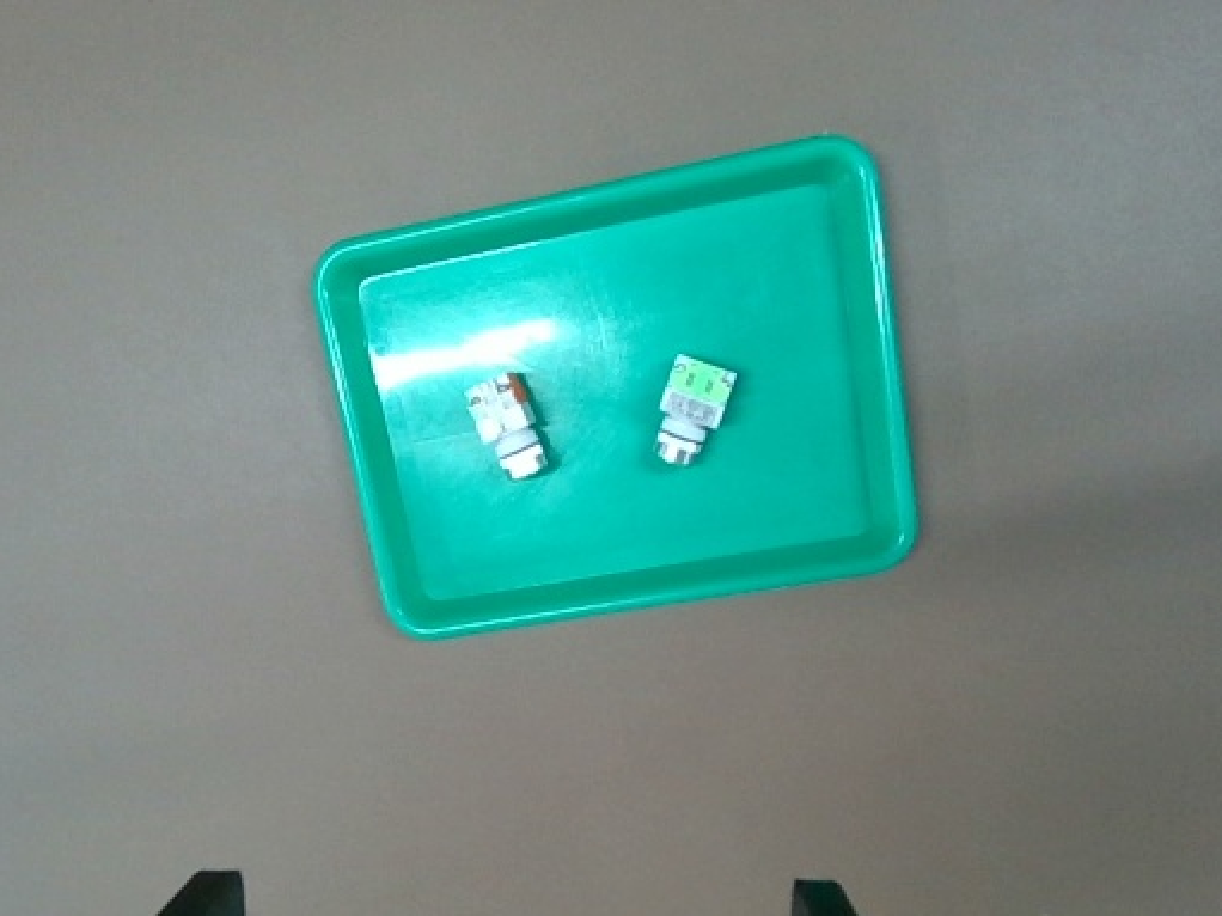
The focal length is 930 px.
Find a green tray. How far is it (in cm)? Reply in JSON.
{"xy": [742, 261], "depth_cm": 55.7}
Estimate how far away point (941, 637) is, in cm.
59.6
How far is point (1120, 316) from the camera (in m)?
0.542
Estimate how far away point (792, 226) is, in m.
0.549
